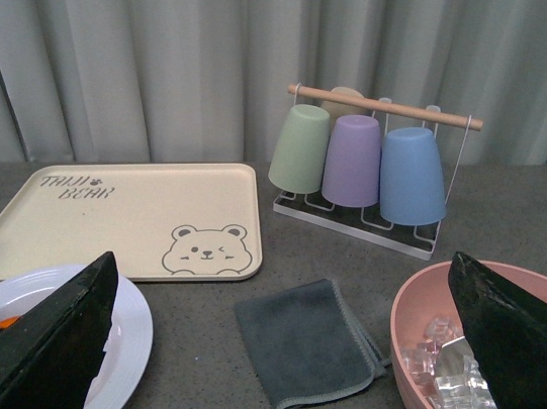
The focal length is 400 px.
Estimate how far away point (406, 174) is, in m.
0.482
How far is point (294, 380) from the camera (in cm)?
37.6
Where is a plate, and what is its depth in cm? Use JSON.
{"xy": [13, 297], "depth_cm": 43.5}
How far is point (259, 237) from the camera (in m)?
0.556
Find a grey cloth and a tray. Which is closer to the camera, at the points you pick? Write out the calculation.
Grey cloth: at (312, 353), depth ≈ 40.0 cm
Tray: at (175, 221), depth ≈ 60.1 cm
Compare the depths: 40.0 < 60.1
Closer to the camera: grey cloth
